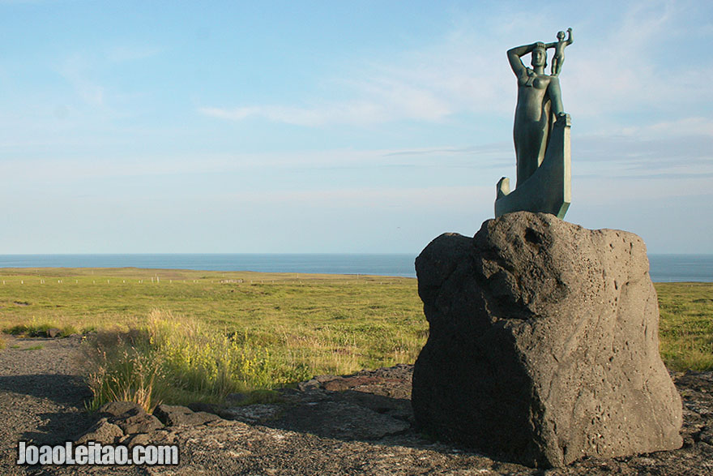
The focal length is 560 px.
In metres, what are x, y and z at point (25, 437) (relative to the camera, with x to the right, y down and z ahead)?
(-3.79, 2.28, 6.39)

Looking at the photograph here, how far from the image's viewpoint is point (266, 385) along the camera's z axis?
955cm

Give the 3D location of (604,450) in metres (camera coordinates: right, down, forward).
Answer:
(2.54, 2.17, 5.72)

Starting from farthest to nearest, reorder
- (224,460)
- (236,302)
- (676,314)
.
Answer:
1. (236,302)
2. (676,314)
3. (224,460)

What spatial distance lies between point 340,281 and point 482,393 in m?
68.0

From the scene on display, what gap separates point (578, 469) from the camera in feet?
17.9

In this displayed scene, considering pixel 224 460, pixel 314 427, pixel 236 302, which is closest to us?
pixel 224 460

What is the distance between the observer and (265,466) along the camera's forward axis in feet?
18.2

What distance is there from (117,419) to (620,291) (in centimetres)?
603

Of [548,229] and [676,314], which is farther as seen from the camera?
[676,314]

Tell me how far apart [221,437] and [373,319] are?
1954 centimetres

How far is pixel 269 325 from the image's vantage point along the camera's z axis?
2297 cm

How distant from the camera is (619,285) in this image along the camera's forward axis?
20.8ft

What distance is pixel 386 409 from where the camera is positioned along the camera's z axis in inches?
318

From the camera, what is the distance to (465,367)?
6.32m

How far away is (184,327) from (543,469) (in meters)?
8.95

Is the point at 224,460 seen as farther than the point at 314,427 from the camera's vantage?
No

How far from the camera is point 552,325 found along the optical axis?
578 centimetres

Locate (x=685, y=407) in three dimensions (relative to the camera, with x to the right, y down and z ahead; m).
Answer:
(4.68, 2.40, 7.93)

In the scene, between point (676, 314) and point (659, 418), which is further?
point (676, 314)

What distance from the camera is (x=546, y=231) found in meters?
5.97

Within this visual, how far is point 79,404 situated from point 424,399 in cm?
490

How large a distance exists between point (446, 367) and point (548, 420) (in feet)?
4.45
